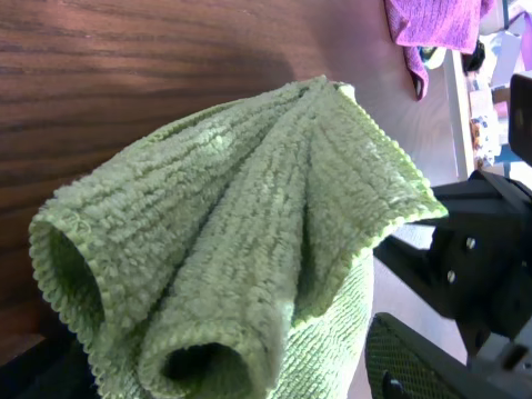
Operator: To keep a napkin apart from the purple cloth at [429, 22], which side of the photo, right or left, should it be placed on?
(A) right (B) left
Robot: B
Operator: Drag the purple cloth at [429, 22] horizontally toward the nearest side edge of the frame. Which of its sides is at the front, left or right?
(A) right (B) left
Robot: A
